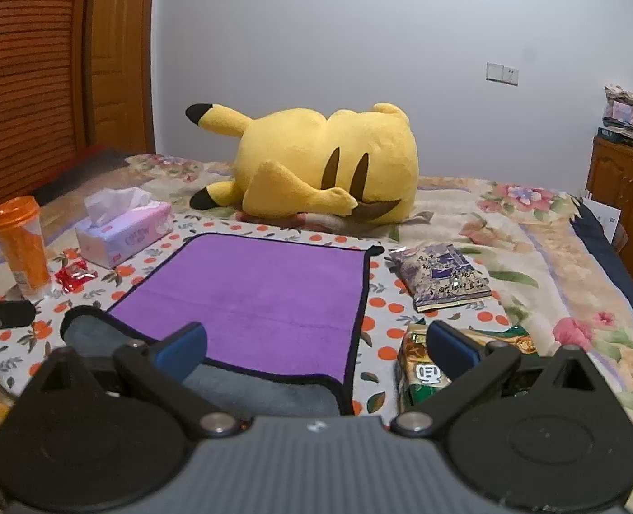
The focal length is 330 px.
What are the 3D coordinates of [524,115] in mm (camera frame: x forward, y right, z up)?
(1324, 1040, 694)

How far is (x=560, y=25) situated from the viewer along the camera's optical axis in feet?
3.378

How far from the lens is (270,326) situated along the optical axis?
35.6 cm

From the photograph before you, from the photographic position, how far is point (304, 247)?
1.725 feet

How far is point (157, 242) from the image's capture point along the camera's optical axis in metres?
0.527

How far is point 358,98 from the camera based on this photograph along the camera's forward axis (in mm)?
1517

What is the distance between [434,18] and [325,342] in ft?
5.290

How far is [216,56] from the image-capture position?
5.108ft

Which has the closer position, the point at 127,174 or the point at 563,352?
the point at 563,352

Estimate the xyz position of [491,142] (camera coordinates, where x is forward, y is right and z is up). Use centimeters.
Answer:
(144.0, 87.4, 56.3)

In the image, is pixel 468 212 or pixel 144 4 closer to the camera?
pixel 468 212

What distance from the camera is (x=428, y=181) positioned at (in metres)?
0.877

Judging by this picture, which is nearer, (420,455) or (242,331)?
(420,455)

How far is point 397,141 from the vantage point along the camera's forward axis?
1.903 ft

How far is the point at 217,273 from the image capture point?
1.458 feet

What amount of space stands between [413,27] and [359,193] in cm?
124.6

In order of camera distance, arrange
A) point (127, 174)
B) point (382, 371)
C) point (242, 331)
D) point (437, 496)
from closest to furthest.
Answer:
point (437, 496), point (382, 371), point (242, 331), point (127, 174)

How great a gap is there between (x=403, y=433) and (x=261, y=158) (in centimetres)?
62.1

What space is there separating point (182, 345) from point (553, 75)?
1.876 meters

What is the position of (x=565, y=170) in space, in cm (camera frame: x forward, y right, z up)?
(136.9, 132.3, 44.5)

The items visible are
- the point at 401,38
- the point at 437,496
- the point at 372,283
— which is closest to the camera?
the point at 437,496

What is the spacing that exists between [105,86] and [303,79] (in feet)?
3.524

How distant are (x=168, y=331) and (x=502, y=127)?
1.678 meters
